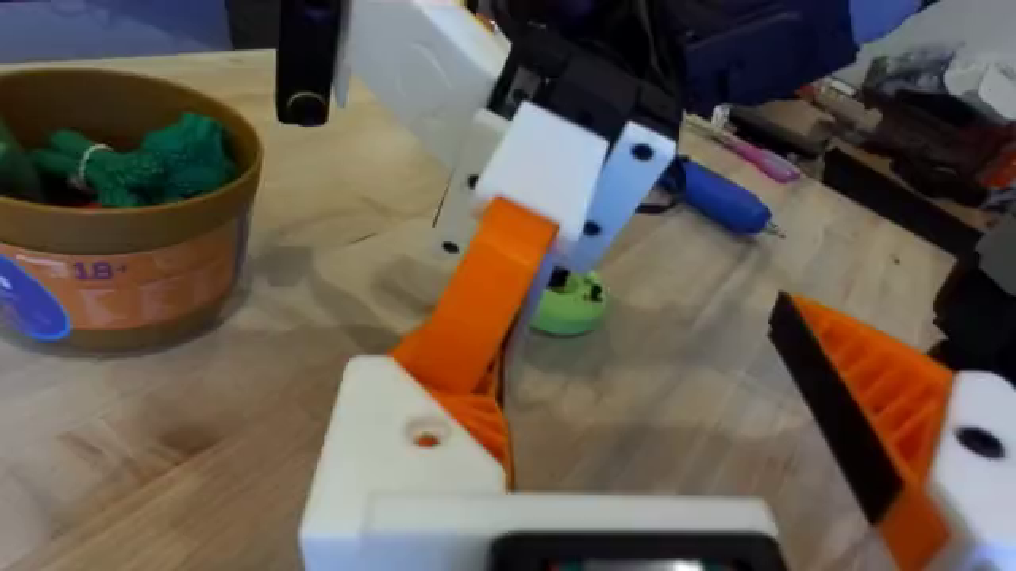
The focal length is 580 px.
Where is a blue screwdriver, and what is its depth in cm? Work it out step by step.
Position in the image: (723, 197)
Edges: (712, 220), (736, 184)
Size in pixels = sqrt((736 - 712)^2 + (220 - 184)^2) = 43 px
Real size ≈ 4.6 cm
Depth = focal length * real size / size in pixels = 580 * 4.6 / 43 = 62.0 cm
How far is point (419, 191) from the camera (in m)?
0.513
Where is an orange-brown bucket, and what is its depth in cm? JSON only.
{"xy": [129, 238], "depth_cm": 24.9}
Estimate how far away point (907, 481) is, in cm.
11.5
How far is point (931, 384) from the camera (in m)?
0.132
